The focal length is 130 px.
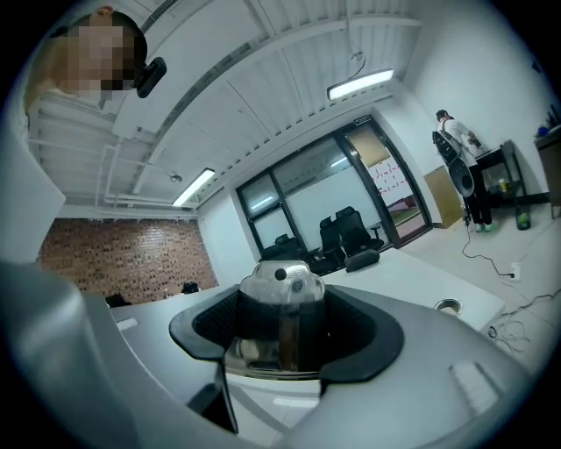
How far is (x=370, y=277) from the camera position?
1.383 ft

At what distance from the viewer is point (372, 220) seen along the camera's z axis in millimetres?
2134

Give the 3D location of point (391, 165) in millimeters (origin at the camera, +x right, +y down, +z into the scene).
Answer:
(2008, -1031, 1872)

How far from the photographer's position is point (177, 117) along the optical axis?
0.992 meters

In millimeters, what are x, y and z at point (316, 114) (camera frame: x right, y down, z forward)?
(640, -1938, 1952)

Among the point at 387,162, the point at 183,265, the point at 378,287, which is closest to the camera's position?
the point at 378,287

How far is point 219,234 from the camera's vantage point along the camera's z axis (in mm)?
2830

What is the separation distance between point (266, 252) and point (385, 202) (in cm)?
230.2

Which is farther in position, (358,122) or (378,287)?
(358,122)

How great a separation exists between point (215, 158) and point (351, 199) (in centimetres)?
265.5

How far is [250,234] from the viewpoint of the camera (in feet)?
9.169

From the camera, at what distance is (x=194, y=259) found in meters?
2.604

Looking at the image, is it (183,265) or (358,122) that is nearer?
(358,122)

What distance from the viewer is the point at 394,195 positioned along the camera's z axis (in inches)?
74.89

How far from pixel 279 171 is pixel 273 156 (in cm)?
37.2

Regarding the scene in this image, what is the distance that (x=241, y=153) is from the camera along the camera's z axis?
2.357 meters

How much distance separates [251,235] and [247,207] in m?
0.692
